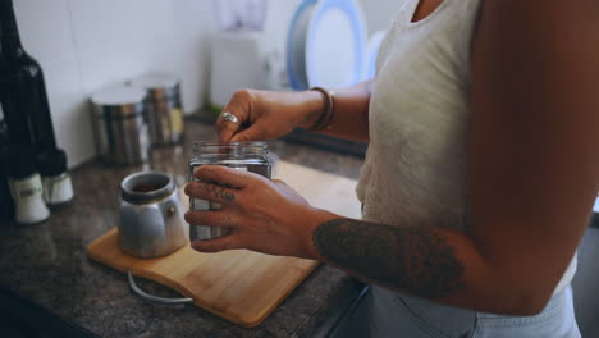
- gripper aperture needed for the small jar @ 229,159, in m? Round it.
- 0.09m
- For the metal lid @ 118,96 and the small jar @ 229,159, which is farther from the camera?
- The metal lid
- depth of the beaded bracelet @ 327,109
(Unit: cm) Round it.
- 99cm
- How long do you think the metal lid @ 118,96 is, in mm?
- 95mm
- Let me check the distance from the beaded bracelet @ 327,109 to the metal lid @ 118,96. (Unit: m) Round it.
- 0.42m
